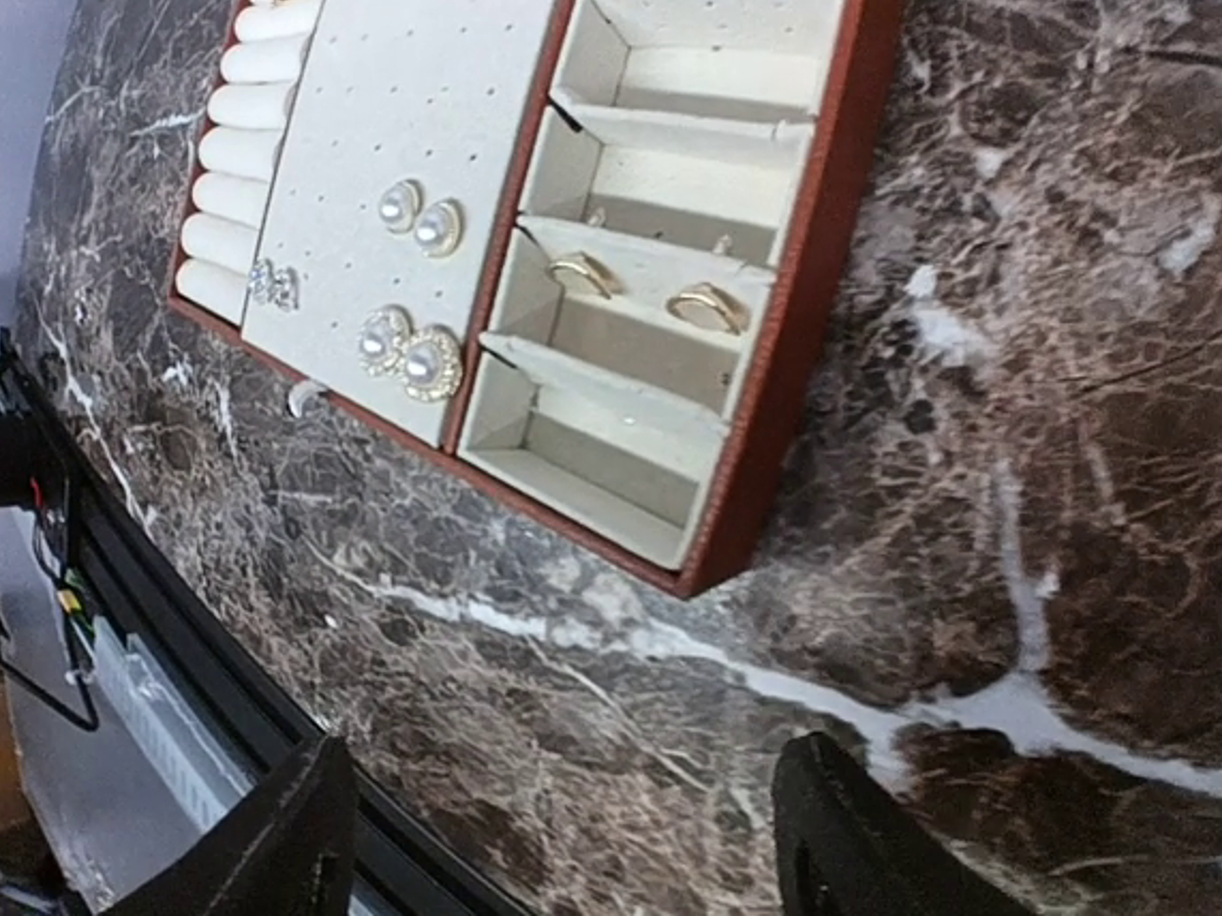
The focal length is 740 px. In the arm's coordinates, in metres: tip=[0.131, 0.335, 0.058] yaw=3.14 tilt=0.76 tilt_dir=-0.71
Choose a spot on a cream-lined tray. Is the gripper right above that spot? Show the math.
Cream-lined tray: at (531, 155)
Where the gripper would land: (721, 671)
Offset right in the picture ≈ -0.028 m
Offset up in the picture ≈ 0.101 m
Picture right, in the arm's axes = (cos(yaw), sin(yaw)) = (cos(3.14), sin(3.14)) = (-1.000, 0.002)
Picture up, in the arm's axes = (-sin(yaw), cos(yaw)) = (-0.002, -1.000)
Move = offset right * picture right + offset up * picture up = -0.028 * (-1.000, 0.002) + 0.101 * (-0.002, -1.000) = (0.028, -0.101) m
Goal = tip + move = (0.131, 0.335) + (0.028, -0.101) = (0.159, 0.234) m
Distance to move = sqrt(0.028^2 + (-0.101)^2) = 0.105 m
Lined up (within 0.02 m)? 0.105 >= 0.02, so no
